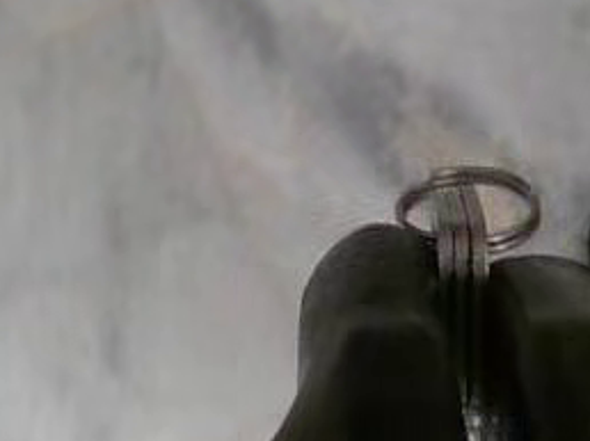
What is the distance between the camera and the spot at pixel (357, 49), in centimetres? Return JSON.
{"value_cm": 62.7}
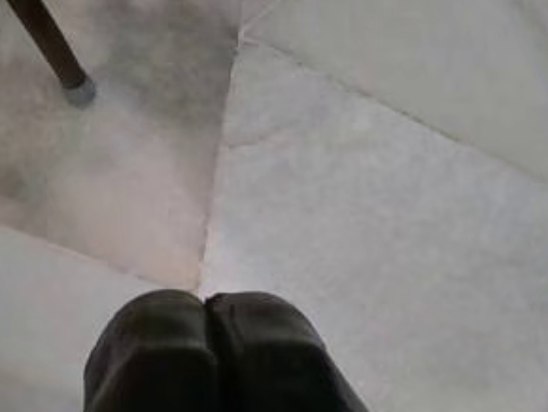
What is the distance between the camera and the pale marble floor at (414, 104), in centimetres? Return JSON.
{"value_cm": 69.8}
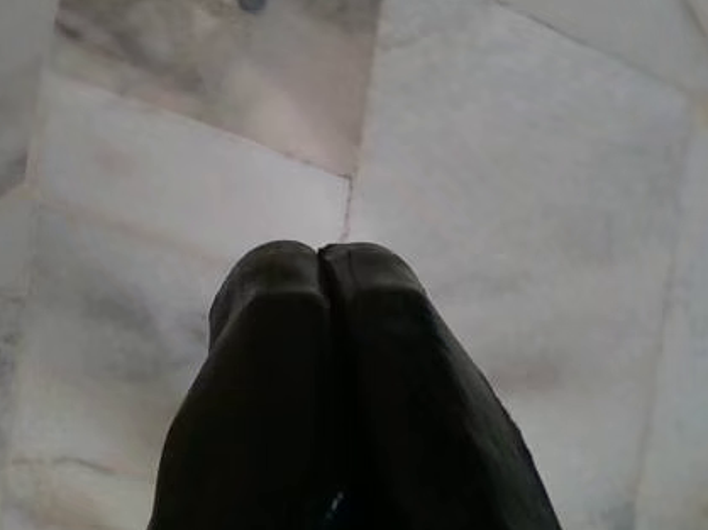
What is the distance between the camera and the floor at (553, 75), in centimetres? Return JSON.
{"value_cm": 68.5}
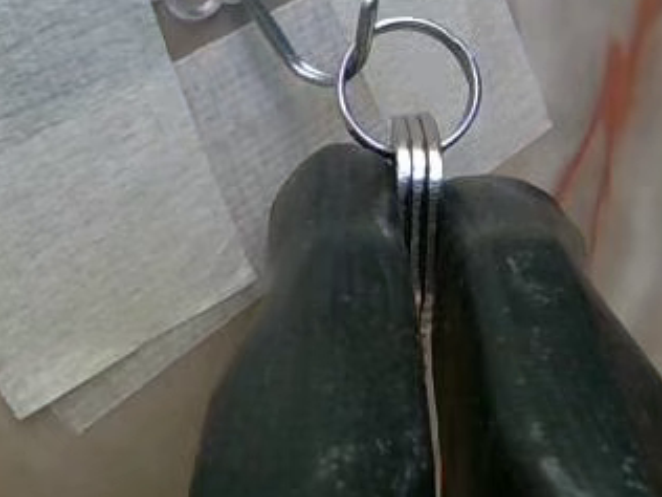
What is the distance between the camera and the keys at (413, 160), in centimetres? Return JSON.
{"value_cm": 11.0}
